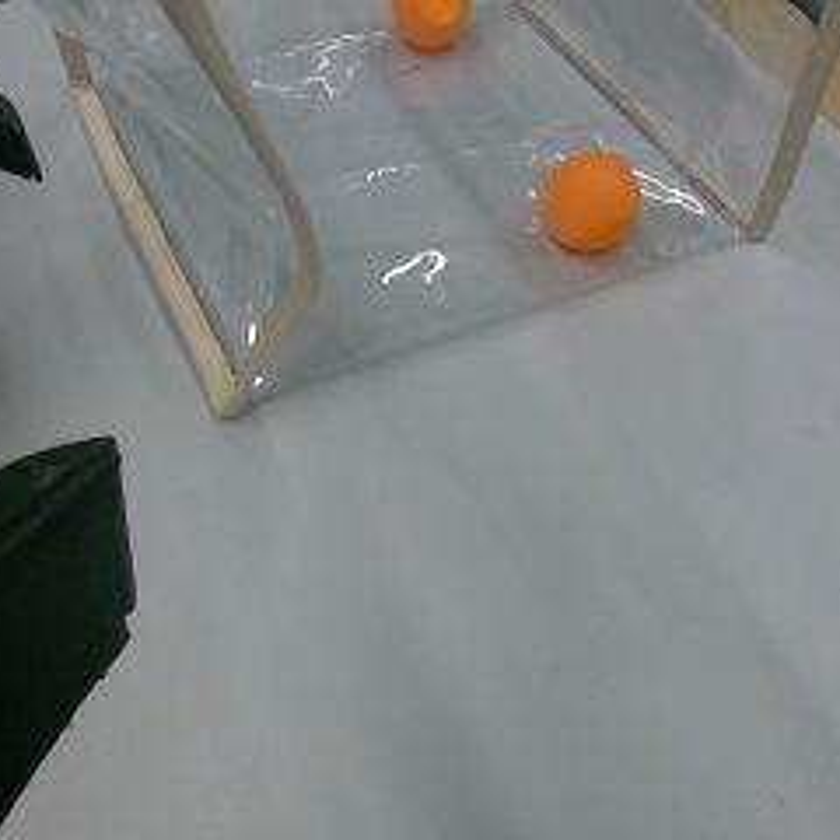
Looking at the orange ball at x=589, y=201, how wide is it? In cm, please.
3.8 centimeters
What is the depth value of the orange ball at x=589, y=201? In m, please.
0.302 meters
